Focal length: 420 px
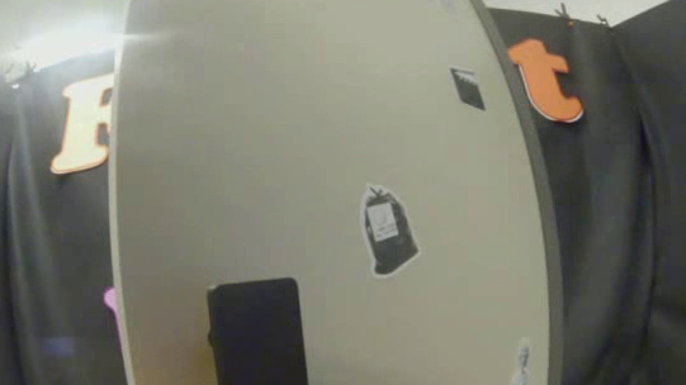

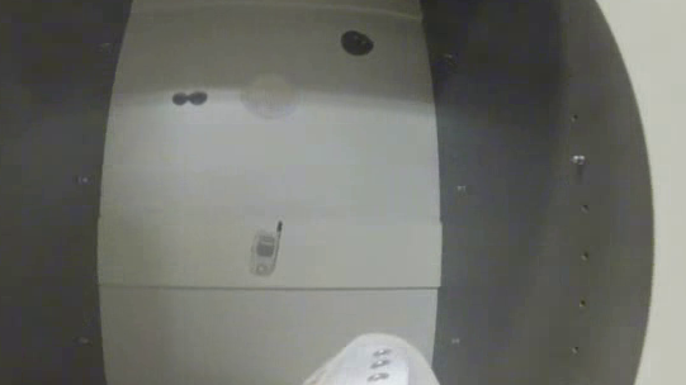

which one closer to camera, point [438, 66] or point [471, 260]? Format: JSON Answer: {"answer": "point [471, 260]"}
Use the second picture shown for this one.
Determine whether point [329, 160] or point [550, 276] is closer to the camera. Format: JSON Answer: {"answer": "point [550, 276]"}
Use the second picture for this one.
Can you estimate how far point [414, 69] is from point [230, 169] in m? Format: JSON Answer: {"answer_m": 0.245}
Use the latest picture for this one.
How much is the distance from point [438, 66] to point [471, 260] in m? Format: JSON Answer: {"answer_m": 0.248}
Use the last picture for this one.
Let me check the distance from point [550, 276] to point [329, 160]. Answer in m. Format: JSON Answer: {"answer_m": 0.245}
